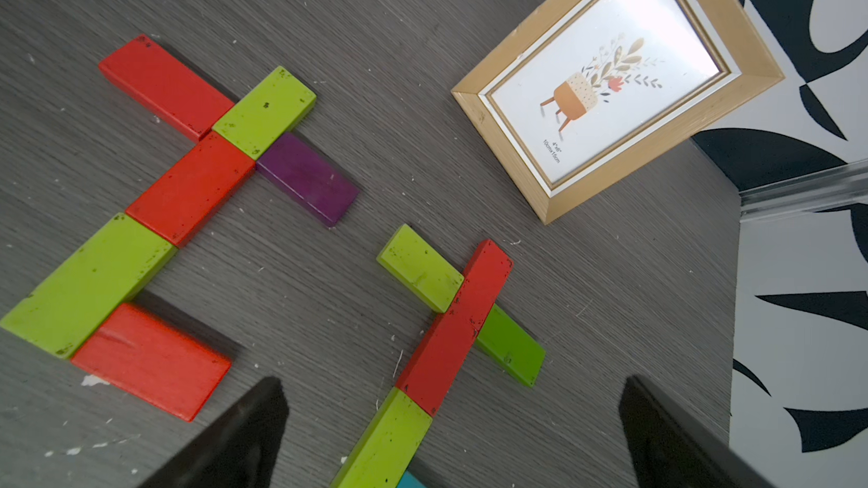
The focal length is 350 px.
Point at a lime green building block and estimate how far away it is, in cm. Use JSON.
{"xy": [272, 109], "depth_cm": 22.5}
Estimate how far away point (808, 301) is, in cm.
43.9
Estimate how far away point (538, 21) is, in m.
0.264
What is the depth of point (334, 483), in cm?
19.6
